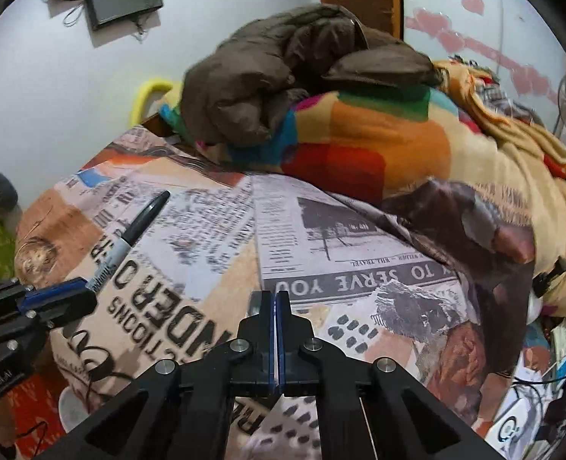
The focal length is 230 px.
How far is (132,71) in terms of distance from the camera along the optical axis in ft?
2.771

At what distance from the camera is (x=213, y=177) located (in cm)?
33.7

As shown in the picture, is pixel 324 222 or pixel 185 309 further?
pixel 324 222

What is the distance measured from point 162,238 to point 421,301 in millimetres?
307

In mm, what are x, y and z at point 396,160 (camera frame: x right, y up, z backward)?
(158, 97, -286)

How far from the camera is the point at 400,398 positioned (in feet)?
0.161

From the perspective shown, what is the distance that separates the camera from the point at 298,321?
0.095 metres

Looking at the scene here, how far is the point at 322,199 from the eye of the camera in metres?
0.317

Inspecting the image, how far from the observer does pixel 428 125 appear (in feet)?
0.936

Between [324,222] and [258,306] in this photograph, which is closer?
[258,306]

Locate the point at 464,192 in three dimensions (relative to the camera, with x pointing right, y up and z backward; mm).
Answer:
(238, 51, -234)

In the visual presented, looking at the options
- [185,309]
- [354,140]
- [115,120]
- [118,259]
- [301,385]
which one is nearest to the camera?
[301,385]

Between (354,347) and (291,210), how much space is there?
0.168m

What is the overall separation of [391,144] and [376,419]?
32.6 centimetres

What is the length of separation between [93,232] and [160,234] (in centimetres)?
15.6

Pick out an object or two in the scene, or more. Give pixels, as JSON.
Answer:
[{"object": "beige blanket", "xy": [504, 172]}]

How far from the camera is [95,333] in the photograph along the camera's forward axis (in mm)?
186

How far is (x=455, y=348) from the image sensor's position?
177mm
